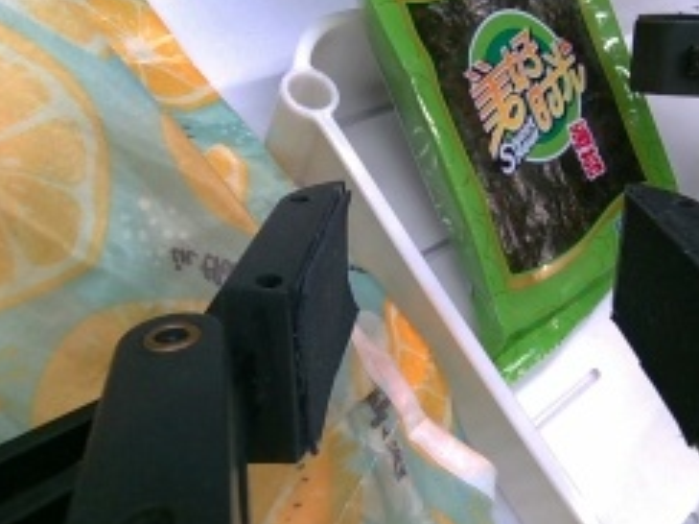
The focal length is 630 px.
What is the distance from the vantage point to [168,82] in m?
0.186

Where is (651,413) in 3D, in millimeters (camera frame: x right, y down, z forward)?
(104, 53, 205)

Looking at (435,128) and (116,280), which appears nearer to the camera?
(116,280)

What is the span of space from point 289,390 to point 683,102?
0.287m

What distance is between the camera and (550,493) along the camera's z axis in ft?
0.482

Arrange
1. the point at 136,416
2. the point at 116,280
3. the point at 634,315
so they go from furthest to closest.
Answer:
the point at 116,280 → the point at 634,315 → the point at 136,416

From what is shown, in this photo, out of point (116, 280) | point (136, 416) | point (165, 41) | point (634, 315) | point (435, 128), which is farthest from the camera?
point (165, 41)

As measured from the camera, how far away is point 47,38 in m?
0.115

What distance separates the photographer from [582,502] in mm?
143

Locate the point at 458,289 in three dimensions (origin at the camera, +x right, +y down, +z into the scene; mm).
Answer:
(36, 9, 202)

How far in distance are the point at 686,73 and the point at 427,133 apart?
95 mm

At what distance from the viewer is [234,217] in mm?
129

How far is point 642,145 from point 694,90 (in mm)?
29

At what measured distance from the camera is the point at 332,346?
0.313 ft

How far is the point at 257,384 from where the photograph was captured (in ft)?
0.269

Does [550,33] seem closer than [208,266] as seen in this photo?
No

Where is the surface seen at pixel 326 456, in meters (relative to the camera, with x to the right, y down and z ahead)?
(-0.004, 0.038, 0.125)

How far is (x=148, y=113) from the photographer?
121 mm

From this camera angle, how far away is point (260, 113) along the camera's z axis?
0.695 ft

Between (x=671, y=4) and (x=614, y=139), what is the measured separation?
16.7cm

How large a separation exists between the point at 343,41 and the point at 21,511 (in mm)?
158

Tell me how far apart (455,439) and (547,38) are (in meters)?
0.134
